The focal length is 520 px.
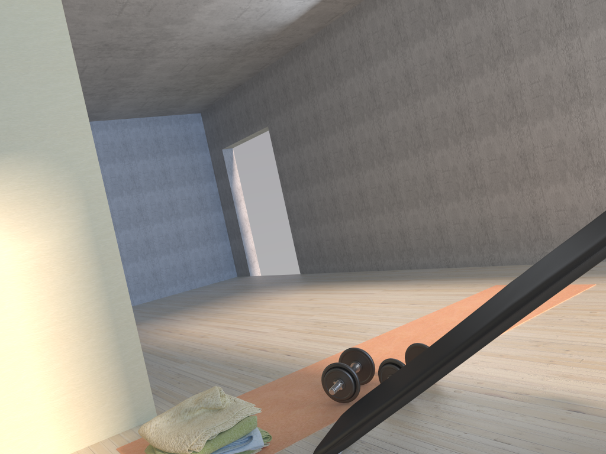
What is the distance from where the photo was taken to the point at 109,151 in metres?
7.74

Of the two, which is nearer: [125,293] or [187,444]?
[187,444]

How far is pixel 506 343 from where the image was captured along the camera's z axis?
99.7 inches

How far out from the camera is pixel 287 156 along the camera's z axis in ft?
22.5

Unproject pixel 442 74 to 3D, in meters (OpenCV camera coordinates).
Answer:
(1.24, -1.35, 4.67)

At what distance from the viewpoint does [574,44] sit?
3721mm

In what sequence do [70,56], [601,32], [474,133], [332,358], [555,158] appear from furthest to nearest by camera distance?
[474,133], [555,158], [601,32], [332,358], [70,56]

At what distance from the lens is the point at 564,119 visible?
3.88 meters

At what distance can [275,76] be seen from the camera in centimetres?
673

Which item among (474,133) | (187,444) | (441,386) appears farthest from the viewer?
(474,133)

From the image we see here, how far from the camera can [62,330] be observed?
7.77ft

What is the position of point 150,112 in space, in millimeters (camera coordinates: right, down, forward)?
(-2275, -1718, 7833)

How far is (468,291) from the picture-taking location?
3.84 m

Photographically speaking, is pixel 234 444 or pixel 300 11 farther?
pixel 300 11

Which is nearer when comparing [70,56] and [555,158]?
[70,56]

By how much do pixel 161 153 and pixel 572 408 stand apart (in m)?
7.36

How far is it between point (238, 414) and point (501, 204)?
3.29m

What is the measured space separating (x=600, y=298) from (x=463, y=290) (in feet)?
3.53

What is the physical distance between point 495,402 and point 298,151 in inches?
198

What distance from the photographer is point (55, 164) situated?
2.42 meters

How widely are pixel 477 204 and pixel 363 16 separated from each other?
88.3 inches

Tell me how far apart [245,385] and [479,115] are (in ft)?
9.97

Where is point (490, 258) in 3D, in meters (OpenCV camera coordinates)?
(1.66, 0.27, 4.64)
